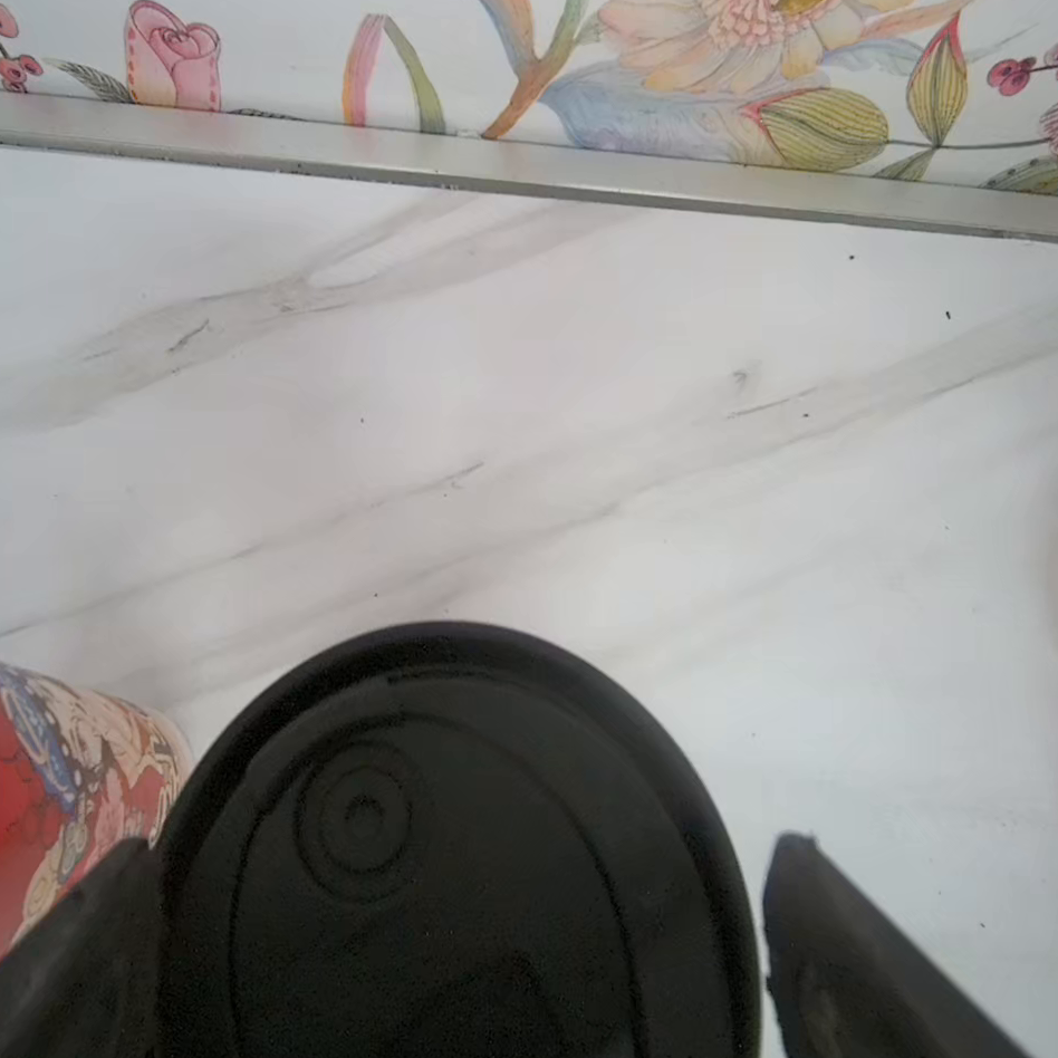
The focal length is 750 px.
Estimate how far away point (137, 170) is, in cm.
34.5
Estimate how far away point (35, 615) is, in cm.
28.2
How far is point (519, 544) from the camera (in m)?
0.29
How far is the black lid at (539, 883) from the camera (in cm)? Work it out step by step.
True size ≈ 6.9 cm
Edges: (166, 883), (741, 883)
Apparent size = 741 − 166 = 575 px
Depth = focal length × true size / apparent size = 750 × 6.9 / 575 = 9.0 cm
